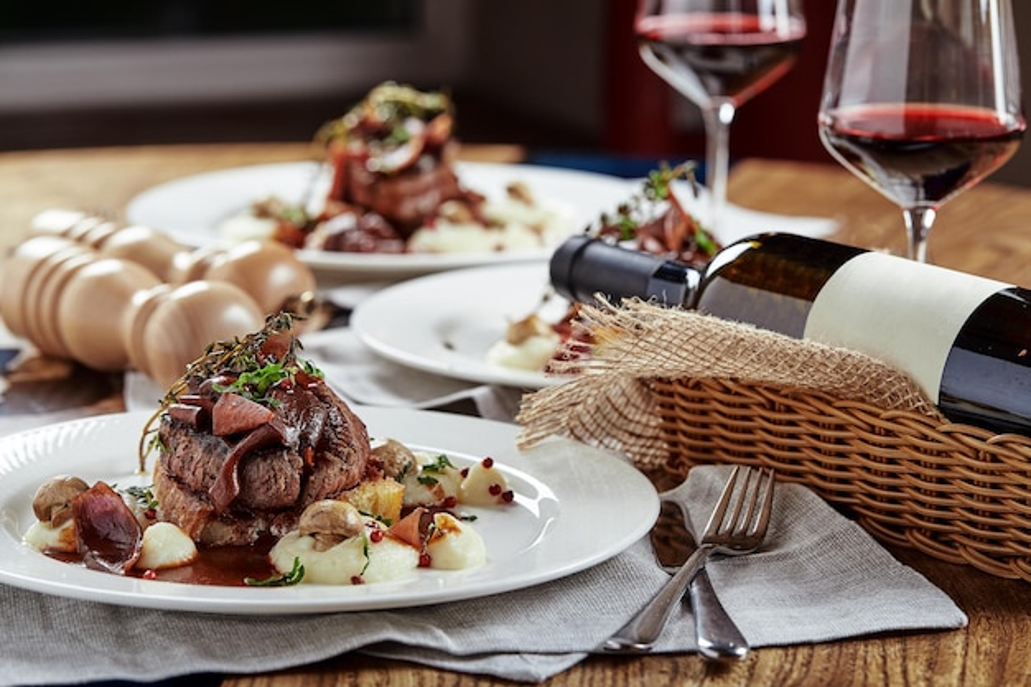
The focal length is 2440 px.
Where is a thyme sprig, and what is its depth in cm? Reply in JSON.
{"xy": [239, 366], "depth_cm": 101.8}
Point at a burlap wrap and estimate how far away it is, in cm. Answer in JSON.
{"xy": [692, 356], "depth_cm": 103.7}
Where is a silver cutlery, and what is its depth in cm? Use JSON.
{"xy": [720, 539], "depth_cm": 99.4}
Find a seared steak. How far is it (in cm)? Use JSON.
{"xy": [256, 450], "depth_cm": 98.6}
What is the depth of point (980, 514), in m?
0.979
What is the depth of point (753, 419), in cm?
105.6
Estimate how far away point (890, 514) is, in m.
1.015
